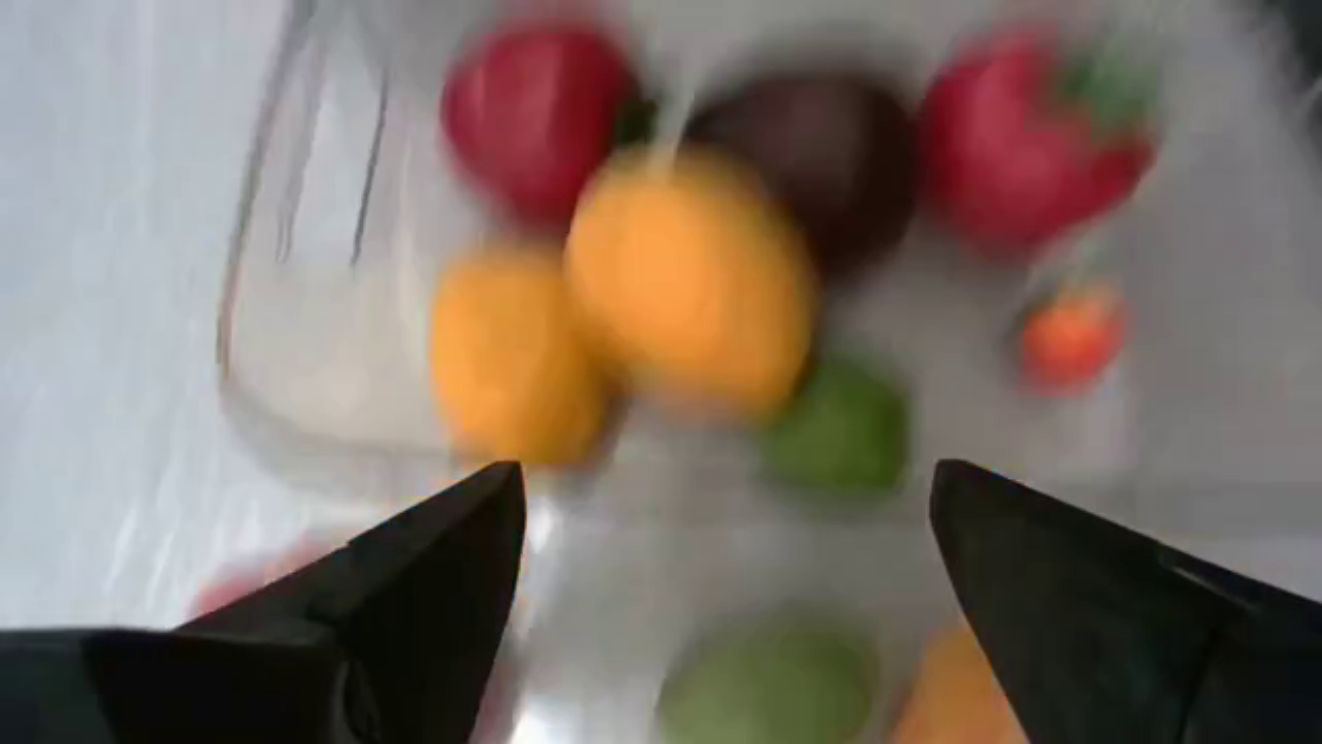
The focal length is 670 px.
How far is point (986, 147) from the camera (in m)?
0.19
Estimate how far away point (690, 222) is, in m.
0.17
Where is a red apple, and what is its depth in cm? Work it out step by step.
Pixel: (540, 104)
Edge pixels: (467, 56), (604, 158)
Apparent size = √((604 - 467)² + (158 - 56)²) = 171 px
True size ≈ 5.0 cm
Distance = focal length × true size / apparent size = 670 × 5.0 / 171 = 19.6 cm
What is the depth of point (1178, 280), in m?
0.24
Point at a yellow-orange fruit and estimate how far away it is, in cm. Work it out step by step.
Pixel: (693, 280)
Edge pixels: (567, 248), (816, 310)
Apparent size = √((816 - 567)² + (310 - 248)²) = 257 px
True size ≈ 7.1 cm
Distance = focal length × true size / apparent size = 670 × 7.1 / 257 = 18.5 cm
